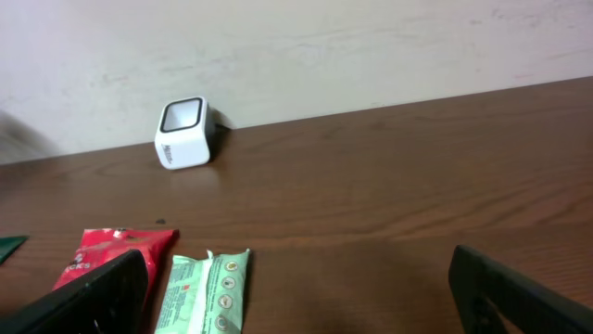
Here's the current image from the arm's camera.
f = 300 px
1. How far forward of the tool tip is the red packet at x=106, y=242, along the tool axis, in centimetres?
Approx. 20 centimetres.
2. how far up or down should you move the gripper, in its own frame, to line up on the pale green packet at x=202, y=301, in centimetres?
The gripper should go 14 centimetres down.
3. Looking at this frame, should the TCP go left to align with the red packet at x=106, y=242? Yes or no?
Yes.
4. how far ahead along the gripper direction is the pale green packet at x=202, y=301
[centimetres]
Around 11 centimetres to go.
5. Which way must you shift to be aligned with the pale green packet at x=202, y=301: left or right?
Going by the photo, left.
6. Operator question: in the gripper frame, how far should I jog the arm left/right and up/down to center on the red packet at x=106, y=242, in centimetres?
Go 22 centimetres left and 15 centimetres down.
